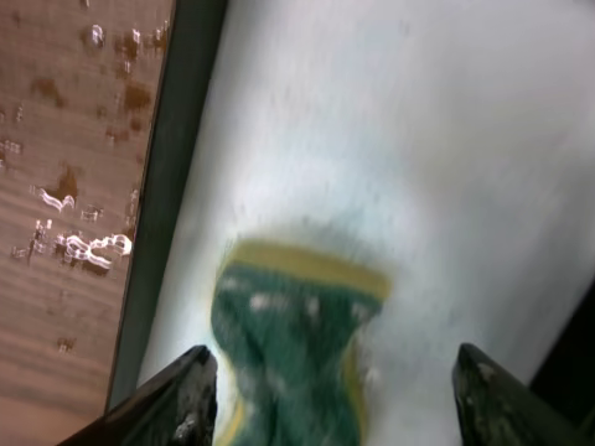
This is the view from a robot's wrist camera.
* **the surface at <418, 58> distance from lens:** 5.6 inches.
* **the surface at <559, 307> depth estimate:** 6.8 inches.
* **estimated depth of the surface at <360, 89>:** 5.8 inches.
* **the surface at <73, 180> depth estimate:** 6.8 inches.
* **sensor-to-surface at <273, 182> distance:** 6.4 inches.
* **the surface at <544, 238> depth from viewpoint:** 6.4 inches.
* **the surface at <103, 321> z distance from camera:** 7.7 inches.
